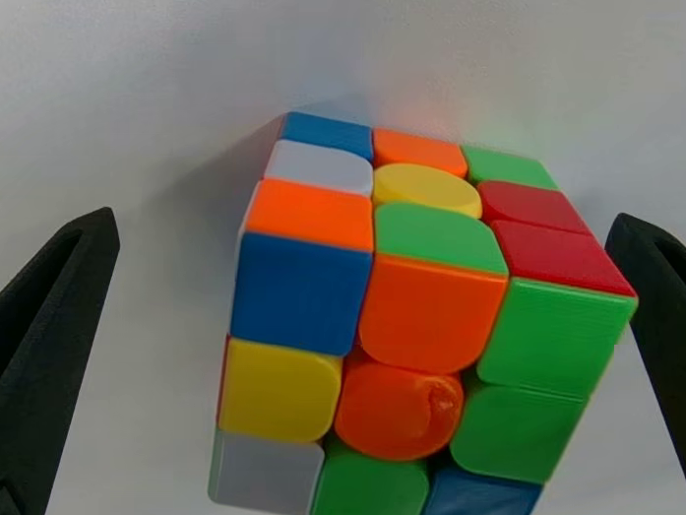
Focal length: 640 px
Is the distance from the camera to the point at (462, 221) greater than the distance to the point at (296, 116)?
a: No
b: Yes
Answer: a
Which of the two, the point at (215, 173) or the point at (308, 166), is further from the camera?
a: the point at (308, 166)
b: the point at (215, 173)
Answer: b
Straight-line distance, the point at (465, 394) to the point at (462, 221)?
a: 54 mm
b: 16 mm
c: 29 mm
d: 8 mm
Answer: c
